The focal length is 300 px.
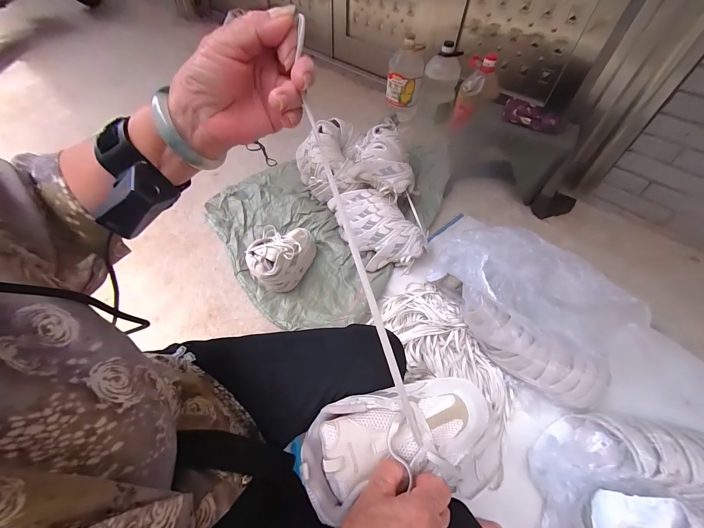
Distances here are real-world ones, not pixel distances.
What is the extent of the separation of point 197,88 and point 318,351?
0.335 m

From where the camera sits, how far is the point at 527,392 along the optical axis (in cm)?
71.9

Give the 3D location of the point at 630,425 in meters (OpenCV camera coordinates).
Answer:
(0.598, 0.346, 0.639)

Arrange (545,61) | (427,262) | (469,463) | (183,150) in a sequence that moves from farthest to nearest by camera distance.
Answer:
1. (545,61)
2. (427,262)
3. (469,463)
4. (183,150)

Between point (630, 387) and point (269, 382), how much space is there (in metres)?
1.043

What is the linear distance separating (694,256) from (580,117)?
2.049ft

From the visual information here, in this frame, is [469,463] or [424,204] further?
[424,204]

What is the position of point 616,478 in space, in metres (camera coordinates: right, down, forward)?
(0.496, 0.402, 0.559)

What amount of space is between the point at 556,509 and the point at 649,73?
1287 millimetres

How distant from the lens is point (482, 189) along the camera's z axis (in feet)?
3.850

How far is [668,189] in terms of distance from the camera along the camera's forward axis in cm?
99.0

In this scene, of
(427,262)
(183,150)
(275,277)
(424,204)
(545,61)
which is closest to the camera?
(183,150)

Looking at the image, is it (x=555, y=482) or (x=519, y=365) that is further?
(x=519, y=365)

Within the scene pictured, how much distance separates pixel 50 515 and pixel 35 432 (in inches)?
1.63

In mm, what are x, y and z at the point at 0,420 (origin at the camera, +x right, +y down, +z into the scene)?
(-169, 76, 144)

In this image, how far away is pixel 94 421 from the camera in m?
0.173

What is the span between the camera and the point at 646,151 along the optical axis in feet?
3.314

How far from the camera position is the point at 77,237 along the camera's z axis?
0.266m

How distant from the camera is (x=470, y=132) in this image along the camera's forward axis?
1130 millimetres

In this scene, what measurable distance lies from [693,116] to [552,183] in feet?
1.276

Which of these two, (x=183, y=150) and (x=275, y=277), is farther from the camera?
(x=275, y=277)

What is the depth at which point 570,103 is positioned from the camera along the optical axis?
1.210 m

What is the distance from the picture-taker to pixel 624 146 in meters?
1.056
